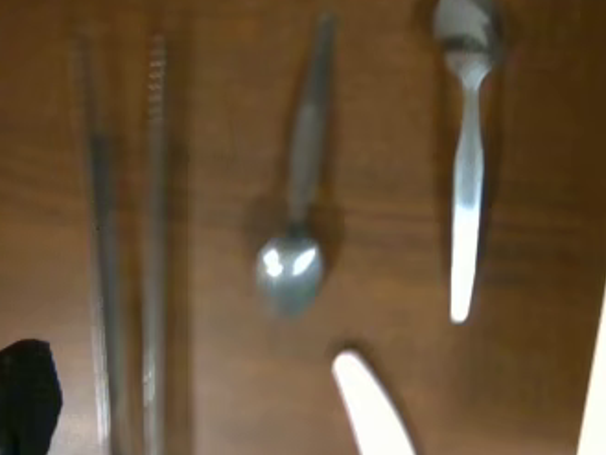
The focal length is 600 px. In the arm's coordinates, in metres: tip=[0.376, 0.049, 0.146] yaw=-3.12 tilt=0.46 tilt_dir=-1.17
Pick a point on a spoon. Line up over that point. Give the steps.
Spoon: at (290, 268)
Going straight down, the gripper lands at: (413, 226)
Gap right in the image: about -0.052 m
Gap up in the image: about -0.020 m
Image right, in the arm's axes = (cos(yaw), sin(yaw)) = (cos(-3.12), sin(-3.12)) = (-1.000, -0.022)
Image up, in the arm's axes = (-sin(yaw), cos(yaw)) = (0.022, -1.000)
Move = gap right * image right + gap up * image up = -0.052 * (-1.000, -0.022) + (-0.020) * (0.022, -1.000) = (0.052, 0.021) m
Goal = tip + move = (0.376, 0.049) + (0.052, 0.021) = (0.428, 0.070) m
Length of the move = sqrt(0.052^2 + 0.021^2) = 0.056 m
Already lined up (within 0.02 m)? 0.056 >= 0.02, so no
